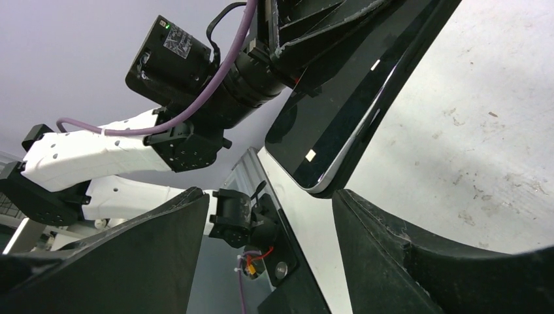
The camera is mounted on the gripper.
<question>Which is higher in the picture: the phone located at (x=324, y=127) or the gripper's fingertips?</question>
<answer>The phone located at (x=324, y=127).</answer>
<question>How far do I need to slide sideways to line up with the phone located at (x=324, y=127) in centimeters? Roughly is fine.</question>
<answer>Right by 3 cm.</answer>
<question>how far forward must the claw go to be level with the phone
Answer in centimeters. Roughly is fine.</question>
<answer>About 4 cm.</answer>
